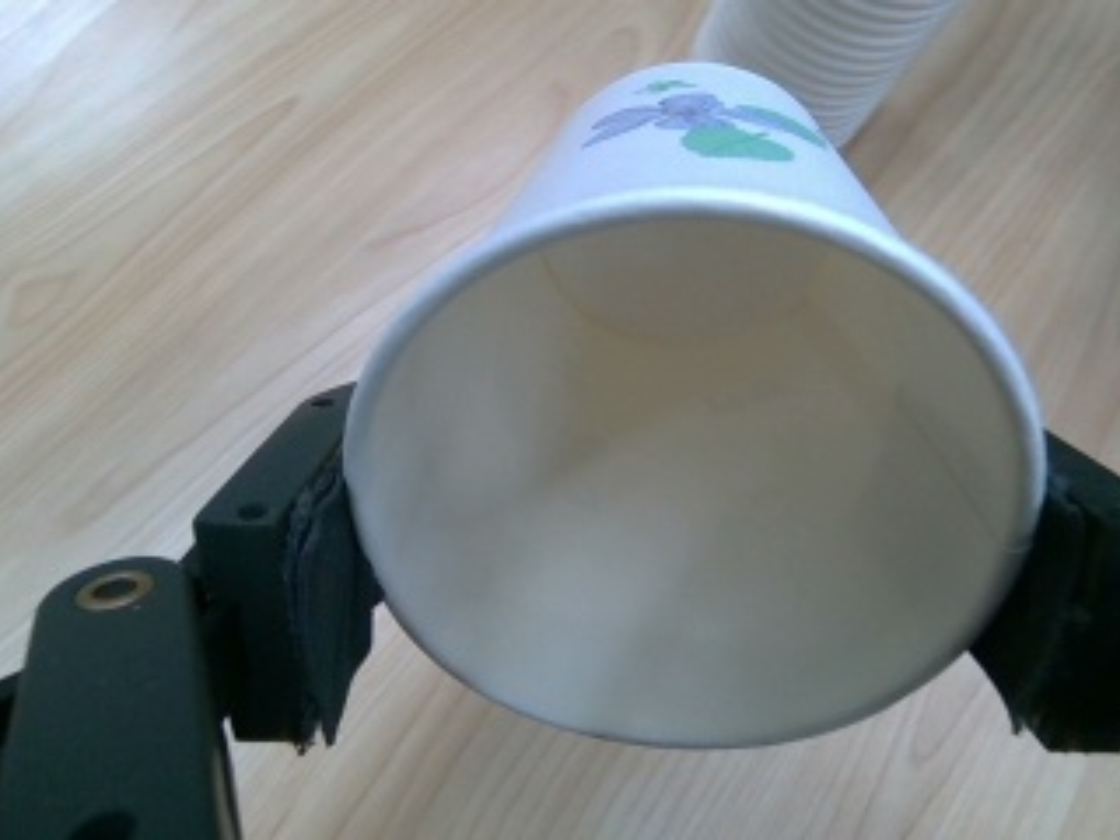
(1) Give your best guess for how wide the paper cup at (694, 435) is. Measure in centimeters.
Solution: around 6.4 centimeters
